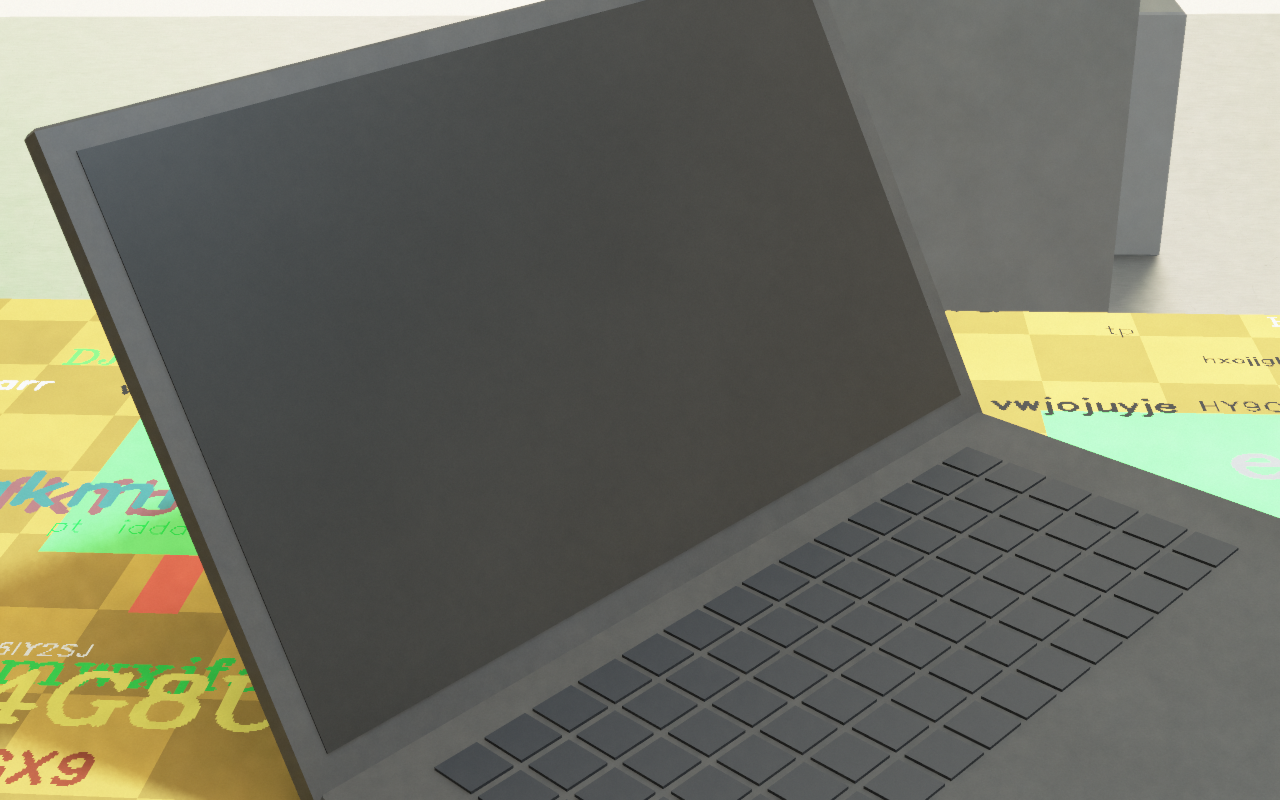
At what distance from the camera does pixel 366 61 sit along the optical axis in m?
0.539

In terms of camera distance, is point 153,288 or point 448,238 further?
point 448,238

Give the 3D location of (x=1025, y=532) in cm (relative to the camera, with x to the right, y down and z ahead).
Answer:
(13.4, 4.6, 60.4)

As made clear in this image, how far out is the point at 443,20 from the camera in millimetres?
4924

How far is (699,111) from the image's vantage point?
0.623 metres

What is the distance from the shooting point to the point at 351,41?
473.6 centimetres

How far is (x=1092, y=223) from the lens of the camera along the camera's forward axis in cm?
196.6

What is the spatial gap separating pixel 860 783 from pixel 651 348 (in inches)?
6.80

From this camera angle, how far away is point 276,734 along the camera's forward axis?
48.8 centimetres

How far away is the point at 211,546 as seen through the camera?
47.9 centimetres

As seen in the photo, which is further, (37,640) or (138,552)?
(138,552)

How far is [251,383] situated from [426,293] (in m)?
0.068

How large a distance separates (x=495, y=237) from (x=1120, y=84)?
1.482 meters

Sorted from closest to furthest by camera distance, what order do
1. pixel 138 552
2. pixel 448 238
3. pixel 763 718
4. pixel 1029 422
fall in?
1. pixel 763 718
2. pixel 448 238
3. pixel 138 552
4. pixel 1029 422

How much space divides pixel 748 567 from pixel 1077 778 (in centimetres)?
14.4

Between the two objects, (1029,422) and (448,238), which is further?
(1029,422)

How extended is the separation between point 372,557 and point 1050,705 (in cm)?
20.6

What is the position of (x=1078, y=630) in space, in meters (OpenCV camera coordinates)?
(0.139, 0.073, 0.549)

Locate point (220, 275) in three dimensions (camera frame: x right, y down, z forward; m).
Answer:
(-0.120, -0.036, 0.495)

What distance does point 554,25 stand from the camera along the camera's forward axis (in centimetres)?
58.8

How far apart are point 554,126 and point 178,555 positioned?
209 millimetres

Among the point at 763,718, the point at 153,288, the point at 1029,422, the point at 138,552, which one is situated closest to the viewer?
the point at 153,288

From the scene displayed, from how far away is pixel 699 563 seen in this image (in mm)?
587
